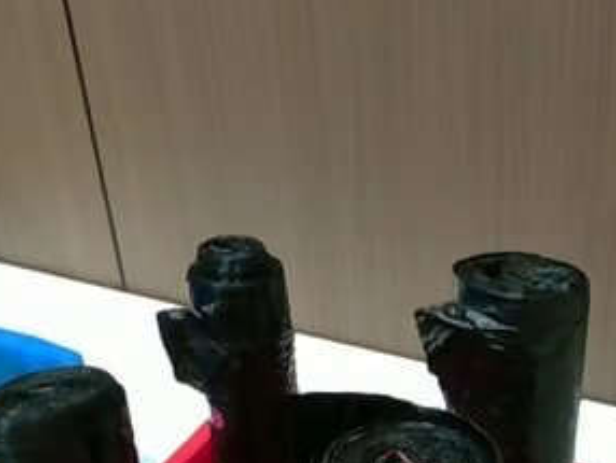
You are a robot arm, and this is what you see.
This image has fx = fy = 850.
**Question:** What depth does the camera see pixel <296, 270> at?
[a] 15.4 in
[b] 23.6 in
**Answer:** b

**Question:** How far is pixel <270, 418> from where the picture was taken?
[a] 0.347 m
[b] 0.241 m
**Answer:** a

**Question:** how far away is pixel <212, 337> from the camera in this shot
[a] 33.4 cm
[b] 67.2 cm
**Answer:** a

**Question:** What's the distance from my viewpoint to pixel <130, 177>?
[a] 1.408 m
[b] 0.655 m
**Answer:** b

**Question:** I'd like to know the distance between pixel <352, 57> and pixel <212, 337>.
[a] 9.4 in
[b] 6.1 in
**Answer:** a

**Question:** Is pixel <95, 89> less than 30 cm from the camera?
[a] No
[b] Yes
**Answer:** a

